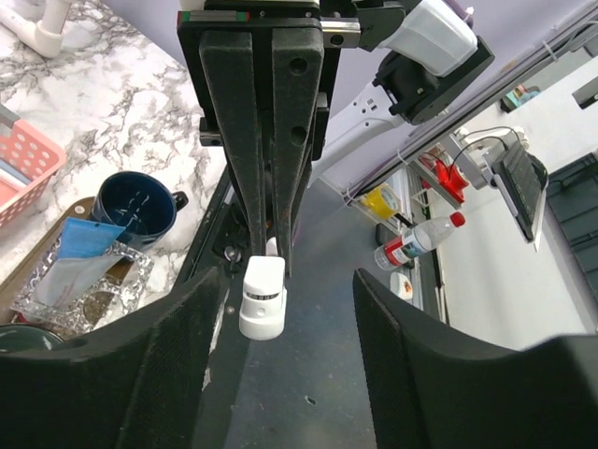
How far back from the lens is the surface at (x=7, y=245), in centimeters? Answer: Approximately 41.6 centimeters
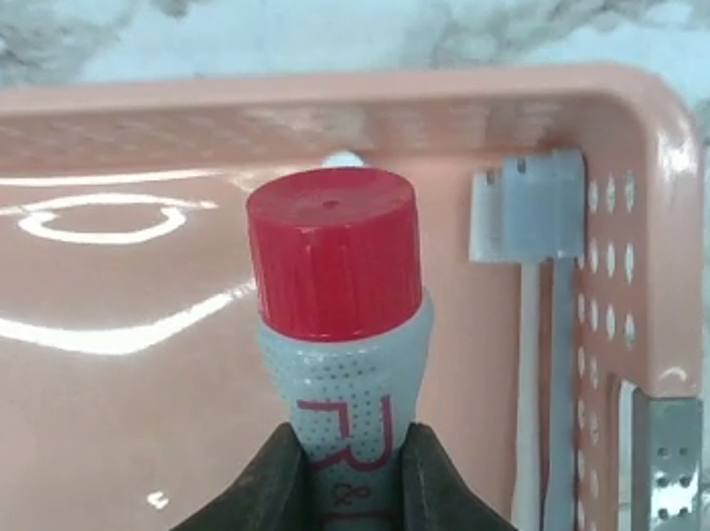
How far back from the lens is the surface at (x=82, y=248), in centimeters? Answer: Approximately 25.3 centimeters
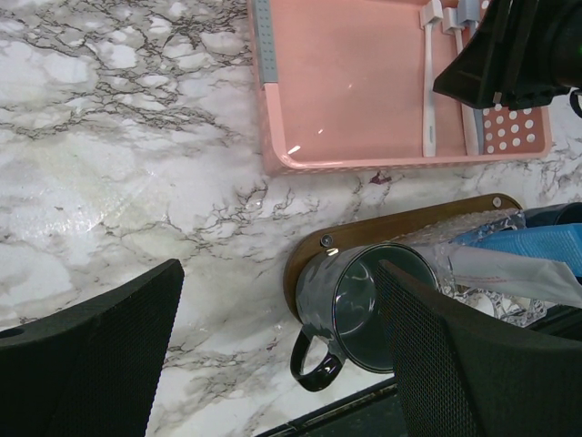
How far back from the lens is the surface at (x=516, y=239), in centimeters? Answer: Approximately 26.7 centimeters
